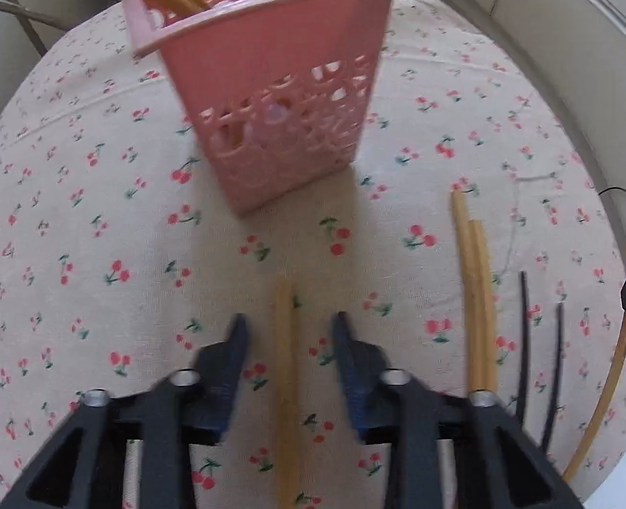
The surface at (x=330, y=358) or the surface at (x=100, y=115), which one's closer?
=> The surface at (x=330, y=358).
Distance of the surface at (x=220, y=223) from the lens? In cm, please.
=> 13.8 centimetres.
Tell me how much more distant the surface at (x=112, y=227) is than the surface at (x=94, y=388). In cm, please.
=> 2.6 centimetres.
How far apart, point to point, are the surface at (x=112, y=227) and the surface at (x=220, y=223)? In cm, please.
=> 6.4 centimetres.
